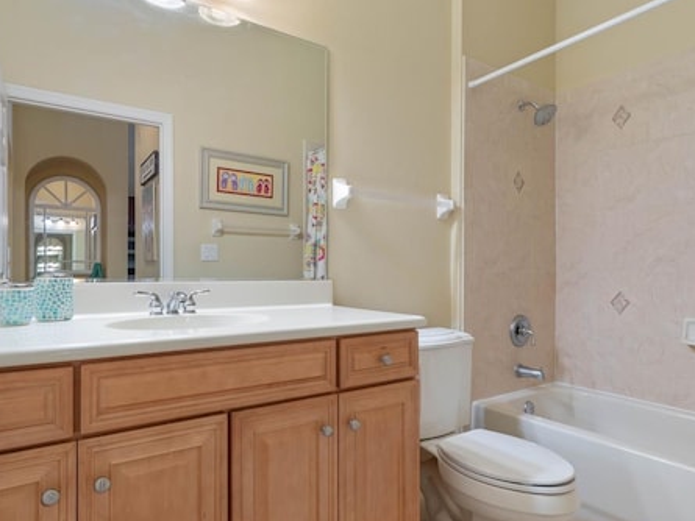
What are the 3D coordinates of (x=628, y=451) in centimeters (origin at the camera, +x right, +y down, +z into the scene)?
(101, 69, 167)

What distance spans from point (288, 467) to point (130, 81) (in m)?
1.24

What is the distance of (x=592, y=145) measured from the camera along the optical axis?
247cm

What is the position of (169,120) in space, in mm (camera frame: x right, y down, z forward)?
(-588, -459, 1522)

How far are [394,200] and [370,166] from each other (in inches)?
7.2

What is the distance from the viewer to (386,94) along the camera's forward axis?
203cm

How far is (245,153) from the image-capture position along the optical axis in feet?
5.51

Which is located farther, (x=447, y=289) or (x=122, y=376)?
(x=447, y=289)

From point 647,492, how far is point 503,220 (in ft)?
4.14

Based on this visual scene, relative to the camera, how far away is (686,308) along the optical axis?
2.11 metres

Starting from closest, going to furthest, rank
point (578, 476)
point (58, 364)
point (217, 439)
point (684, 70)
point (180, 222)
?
point (58, 364) → point (217, 439) → point (180, 222) → point (578, 476) → point (684, 70)

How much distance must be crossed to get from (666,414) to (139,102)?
8.23 feet

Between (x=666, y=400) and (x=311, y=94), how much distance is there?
2092mm

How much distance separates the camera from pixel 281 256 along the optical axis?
1.75m

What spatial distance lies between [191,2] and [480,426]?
2.09m

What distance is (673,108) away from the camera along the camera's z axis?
2.18 meters

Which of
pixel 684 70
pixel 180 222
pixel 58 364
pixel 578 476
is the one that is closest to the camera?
pixel 58 364

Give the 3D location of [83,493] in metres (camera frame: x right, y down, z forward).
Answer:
(-0.50, 0.44, 0.85)

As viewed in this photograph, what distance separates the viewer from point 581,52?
8.26 feet

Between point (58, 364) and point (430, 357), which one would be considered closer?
point (58, 364)

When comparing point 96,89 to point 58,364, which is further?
point 96,89

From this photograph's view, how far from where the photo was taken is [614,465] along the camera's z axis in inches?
67.3

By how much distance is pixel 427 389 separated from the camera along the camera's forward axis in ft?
5.78
